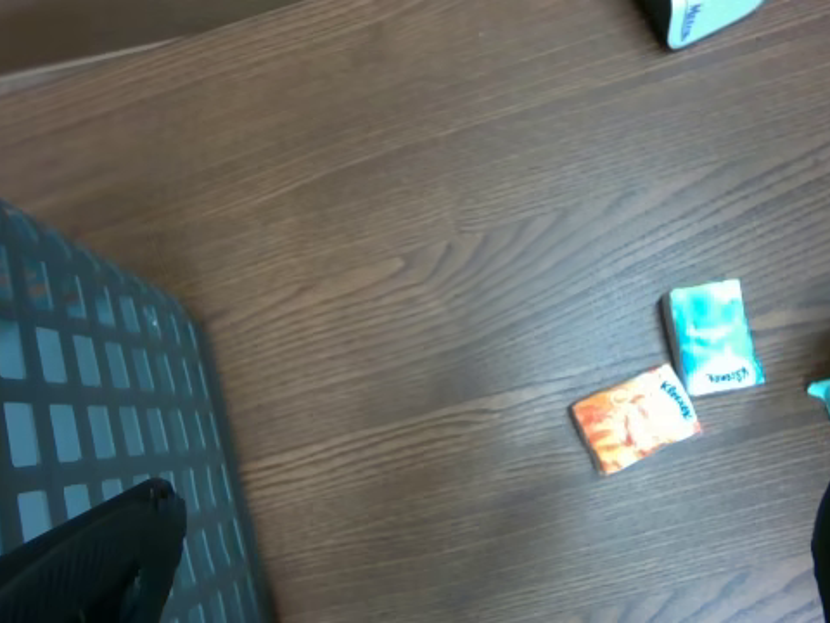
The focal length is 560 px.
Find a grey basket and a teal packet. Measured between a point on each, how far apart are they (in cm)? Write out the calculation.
Grey basket: at (73, 400), depth ≈ 25.4 cm
Teal packet: at (718, 366), depth ≈ 37.6 cm
Gap in the image plane ≈ 34.5 cm
Depth gap = 37.6 - 25.4 = 12.2 cm
Straight-line distance = sqrt(gap in the image plane^2 + depth gap^2) = sqrt(34.5^2 + 12.2^2) = 36.6 cm
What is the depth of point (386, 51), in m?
0.47
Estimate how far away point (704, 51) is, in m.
0.45
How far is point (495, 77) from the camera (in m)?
0.46
